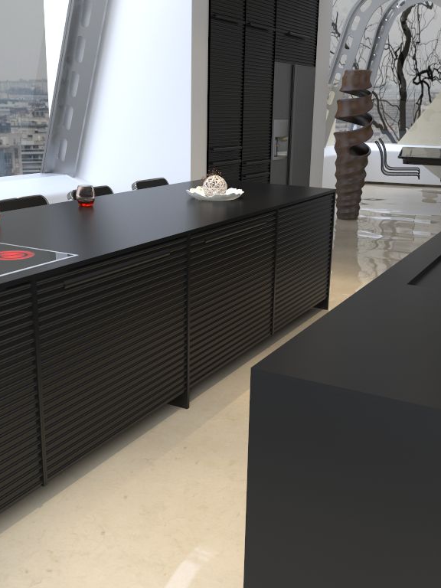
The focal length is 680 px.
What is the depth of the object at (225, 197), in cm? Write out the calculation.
Opposite edges: (186, 191), (241, 195)
Physical span ~ 32.6 cm
Apparent span = sqrt((241 - 186)**2 + (195 - 191)**2) = 55 px
Distance from the camera = focal length * physical span / apparent span = 680 * 32.6 / 55 = 403.1 cm
